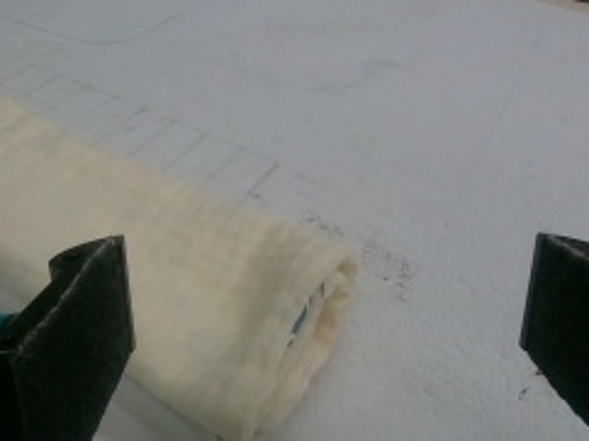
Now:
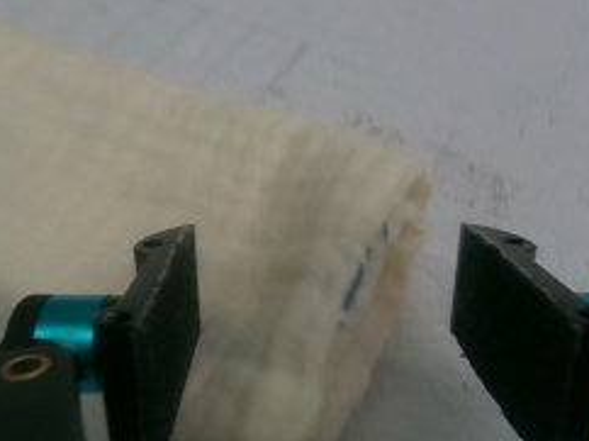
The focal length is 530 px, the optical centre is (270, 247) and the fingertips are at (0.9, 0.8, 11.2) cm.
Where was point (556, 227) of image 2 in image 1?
[442, 298]
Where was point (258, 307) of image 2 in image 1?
[236, 336]
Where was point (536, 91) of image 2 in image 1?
[437, 205]
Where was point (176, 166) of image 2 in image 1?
[189, 242]
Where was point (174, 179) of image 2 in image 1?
[186, 250]
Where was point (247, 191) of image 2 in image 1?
[236, 261]
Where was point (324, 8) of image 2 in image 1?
[293, 138]
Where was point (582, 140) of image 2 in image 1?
[466, 240]
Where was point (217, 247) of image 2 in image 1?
[214, 295]
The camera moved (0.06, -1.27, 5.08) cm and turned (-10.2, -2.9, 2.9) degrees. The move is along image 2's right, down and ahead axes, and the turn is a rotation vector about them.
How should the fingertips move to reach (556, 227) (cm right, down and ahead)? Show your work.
Same point in image 1: (442, 298)
Lens distortion: small
Without the rotation = (442, 298) rotated by (10.2, 2.9, -2.9) degrees = (472, 194)
Shift in x = 472 - 556 = -84 px
Pixels from centre = 472 - 270 = 202 px
Depth = (focal length * move right - pixels from centre * move ahead) / shift = (530 * 0.06 - 202 * 5.08) / (-84) = (31.8 - 1026.16) / (-84) = -994.36 / (-84) = 11.8 cm
Right of the camera = (x - centre x) * depth / focal length = (556 - 270) * 11.8 / 530 = 6.4 cm
Down from the camera = (y - centre y) * depth / focal length = (227 - 247) * 11.8 / 530 = -0.4 cm
Offset = (right, down, depth) - fingertips = (6.4, -0.4, 11.8) - (0.9, 0.8, 11.2) = (5.5, -1.2, 0.6) cm
If I closed now, would that point be between the fingertips? no
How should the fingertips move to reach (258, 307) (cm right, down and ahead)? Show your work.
Same point in image 1: (236, 336)
Lens distortion: small
Without the rotation = (236, 336) rotated by (10.2, 2.9, -2.9) degrees = (265, 242)
Shift in y = 242 - 307 = -65 px
Pixels from centre = 242 - 247 = -5 px
Depth = (focal length * move down - pixels from centre * move ahead) / shift = (530 * (-1.27) - (-5) * 5.08) / (-65) = (-673.1 - (-25.4)) / (-65) = -647.7 / (-65) = 10.0 cm
Right of the camera = (x - centre x) * depth / focal length = (258 - 270) * 10.0 / 530 = -0.2 cm
Down from the camera = (y - centre y) * depth / focal length = (307 - 247) * 10.0 / 530 = 1.1 cm
Offset = (right, down, depth) - fingertips = (-0.2, 1.1, 10.0) - (0.9, 0.8, 11.2) = (-1.1, 0.3, -1.2) cm
If I closed now, would that point be between the fingertips? yes
